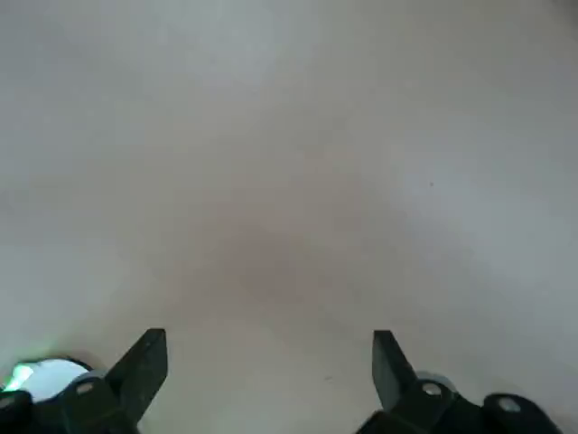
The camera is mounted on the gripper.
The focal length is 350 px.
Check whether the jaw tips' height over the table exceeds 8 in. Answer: Yes
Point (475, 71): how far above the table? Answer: 0.0 in
